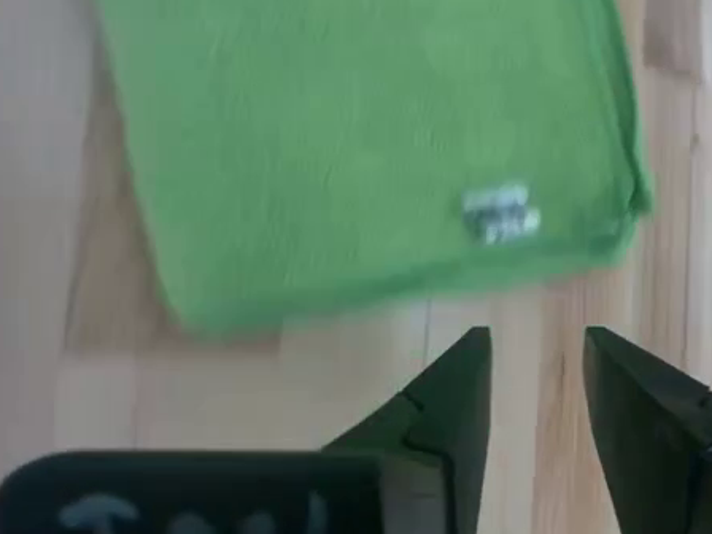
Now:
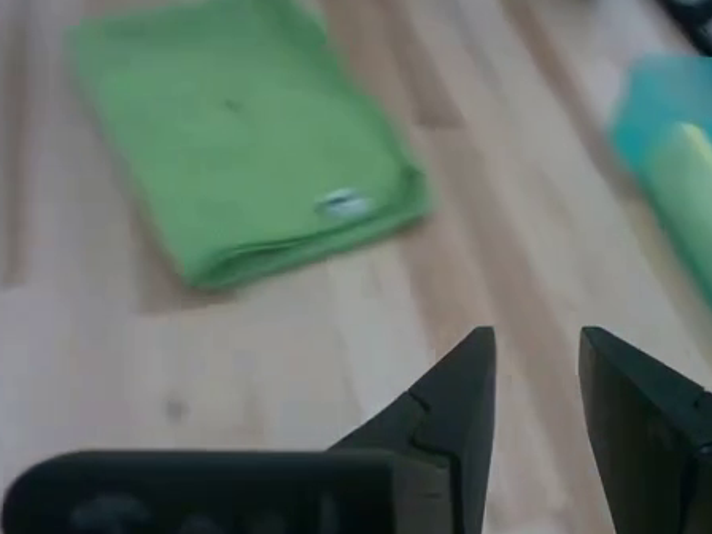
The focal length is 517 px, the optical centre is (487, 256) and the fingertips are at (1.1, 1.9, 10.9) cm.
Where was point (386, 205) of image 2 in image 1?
[566, 238]
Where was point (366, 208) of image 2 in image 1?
[536, 233]
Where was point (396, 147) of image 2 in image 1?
[631, 139]
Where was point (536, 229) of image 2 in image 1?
out of view
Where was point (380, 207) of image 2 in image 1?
[556, 238]
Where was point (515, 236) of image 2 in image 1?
[694, 318]
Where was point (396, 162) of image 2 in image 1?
[613, 169]
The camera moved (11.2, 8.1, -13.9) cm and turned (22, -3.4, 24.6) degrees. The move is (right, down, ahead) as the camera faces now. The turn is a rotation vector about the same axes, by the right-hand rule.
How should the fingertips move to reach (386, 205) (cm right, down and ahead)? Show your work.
Match in image 1: (566, 238)
Lens distortion: small
Without the rotation = (566, 238) rotated by (-22, 3.4, -24.6) degrees = (630, 397)
Parallax in x = 630 - 386 = 244 px
Pixels from centre = 630 - 487 = 143 px
Depth = (focal length × move right - pixels from centre × move ahead) / parallax = (517 × 11.2 - 143 × (-13.9)) / 244 = (5790.4 - (-1987.7)) / 244 = 7778.1 / 244 = 31.9 cm
Right of the camera = (x - centre x) × depth / focal length = (386 - 487) × 31.9 / 517 = -6.2 cm
Down from the camera = (y - centre y) × depth / focal length = (205 - 256) × 31.9 / 517 = -3.1 cm
Offset = (right, down, depth) - fingertips = (-6.2, -3.1, 31.9) - (1.1, 1.9, 10.9) = (-7.3, -5.0, 21.0) cm
Between the fingers? no
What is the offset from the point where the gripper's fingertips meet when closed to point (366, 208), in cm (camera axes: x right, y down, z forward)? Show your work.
Match in image 1: (536, 233)
Lens distortion: small
Without the rotation = (536, 233) rotated by (-22, 3.4, -24.6) degrees = (599, 406)
Parallax in x = 599 - 366 = 233 px
Pixels from centre = 599 - 487 = 112 px
Depth = (focal length × move right - pixels from centre × move ahead) / parallax = (517 × 11.2 - 112 × (-13.9)) / 233 = (5790.4 - (-1556.8)) / 233 = 7347.2 / 233 = 31.5 cm
Right of the camera = (x - centre x) × depth / focal length = (366 - 487) × 31.5 / 517 = -7.4 cm
Down from the camera = (y - centre y) × depth / focal length = (208 - 256) × 31.5 / 517 = -2.9 cm
Offset = (right, down, depth) - fingertips = (-7.4, -2.9, 31.5) - (1.1, 1.9, 10.9) = (-8.5, -4.8, 20.6) cm
Between the fingers? no
